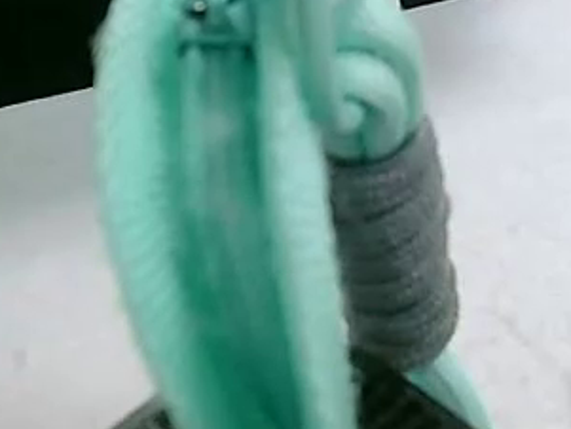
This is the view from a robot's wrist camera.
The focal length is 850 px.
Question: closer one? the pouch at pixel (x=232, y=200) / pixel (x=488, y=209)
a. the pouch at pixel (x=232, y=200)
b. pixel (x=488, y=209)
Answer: a

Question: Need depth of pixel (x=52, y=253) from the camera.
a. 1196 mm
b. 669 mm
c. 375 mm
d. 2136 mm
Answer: c

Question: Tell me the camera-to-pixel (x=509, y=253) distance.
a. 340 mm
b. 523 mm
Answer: a

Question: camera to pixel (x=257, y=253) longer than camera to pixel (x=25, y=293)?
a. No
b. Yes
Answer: a

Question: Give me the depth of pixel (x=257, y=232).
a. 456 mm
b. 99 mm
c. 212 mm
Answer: b

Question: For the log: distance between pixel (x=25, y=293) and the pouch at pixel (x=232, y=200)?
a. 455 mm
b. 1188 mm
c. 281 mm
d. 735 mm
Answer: c

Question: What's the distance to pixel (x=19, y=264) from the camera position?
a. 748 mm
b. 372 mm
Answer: b

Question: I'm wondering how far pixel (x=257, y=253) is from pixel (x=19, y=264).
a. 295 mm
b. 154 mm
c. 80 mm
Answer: a

